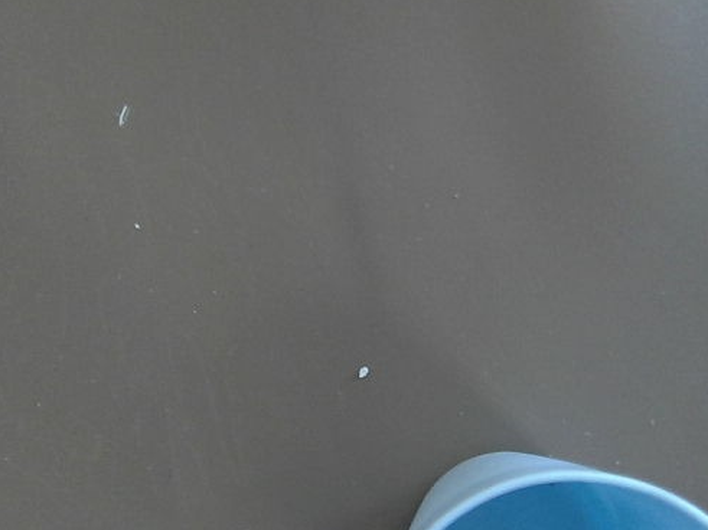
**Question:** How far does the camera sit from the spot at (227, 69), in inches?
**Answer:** Around 8.6 in

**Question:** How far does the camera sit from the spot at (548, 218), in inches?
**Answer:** Around 8.2 in

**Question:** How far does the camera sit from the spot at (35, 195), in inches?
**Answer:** Around 8.6 in

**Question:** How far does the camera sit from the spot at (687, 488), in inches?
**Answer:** Around 7.7 in

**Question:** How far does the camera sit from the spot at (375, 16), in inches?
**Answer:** Around 8.6 in

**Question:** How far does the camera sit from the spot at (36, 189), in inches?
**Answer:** Around 8.6 in

